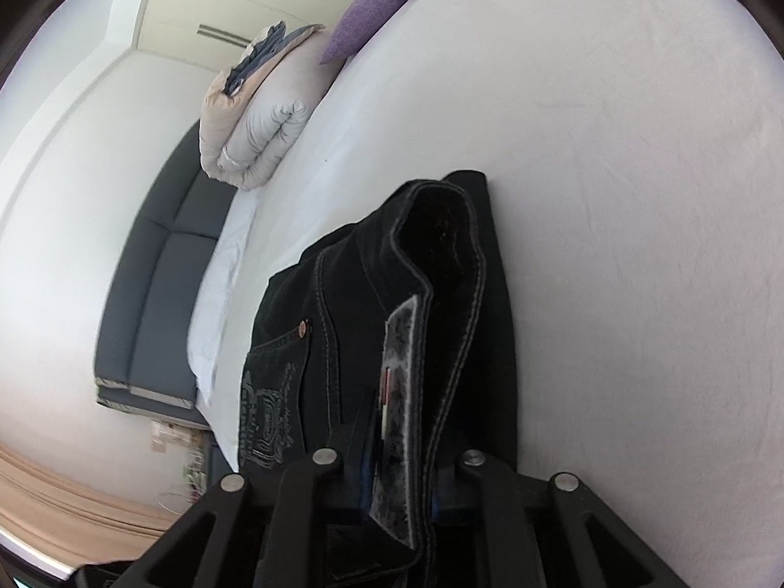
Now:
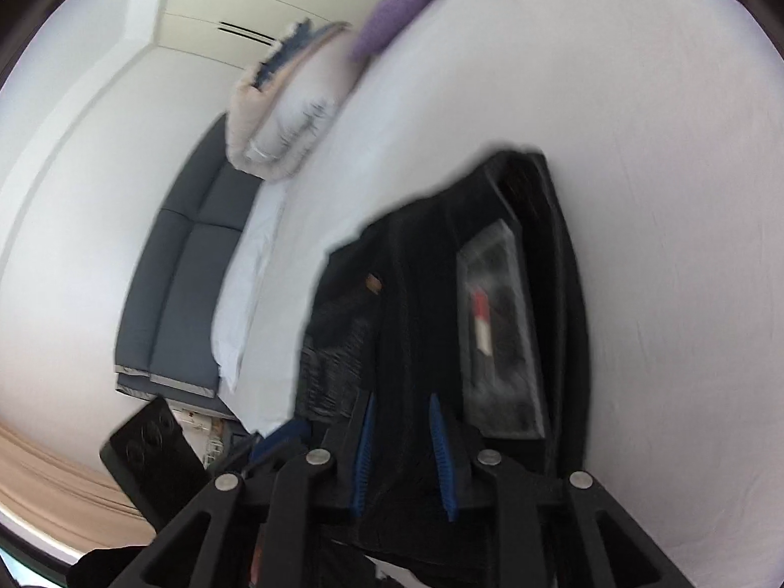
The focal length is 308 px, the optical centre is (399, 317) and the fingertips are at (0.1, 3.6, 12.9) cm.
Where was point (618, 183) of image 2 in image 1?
[572, 202]
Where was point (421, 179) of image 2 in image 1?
[370, 198]
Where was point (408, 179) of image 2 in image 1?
[360, 196]
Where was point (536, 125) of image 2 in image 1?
[488, 134]
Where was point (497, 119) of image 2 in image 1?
[453, 129]
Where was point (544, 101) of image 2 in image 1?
[499, 105]
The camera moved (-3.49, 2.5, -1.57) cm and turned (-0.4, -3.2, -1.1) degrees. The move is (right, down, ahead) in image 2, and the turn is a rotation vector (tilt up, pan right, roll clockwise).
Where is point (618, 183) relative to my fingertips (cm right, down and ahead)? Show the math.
Same point in image 1: (572, 202)
Lens distortion: too large to triangulate
Depth by eye ~ 12.5 cm
Right of the camera ~ 12.1 cm
Down from the camera ~ -7.4 cm
Offset = (right, down, depth) - fingertips = (12.1, -7.4, 12.5) - (0.1, 3.6, 12.9) = (12.0, -11.0, -0.4) cm
Is that point where the fingertips would close? no
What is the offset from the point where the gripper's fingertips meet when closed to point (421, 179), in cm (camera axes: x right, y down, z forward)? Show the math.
Same point in image 1: (370, 198)
Lens distortion: too large to triangulate
Depth by eye ~ 28.7 cm
Right of the camera ~ 2.2 cm
Down from the camera ~ -14.0 cm
Offset = (right, down, depth) - fingertips = (2.2, -14.0, 28.7) - (0.1, 3.6, 12.9) = (2.1, -17.6, 15.8) cm
Is that point where the fingertips would close? no
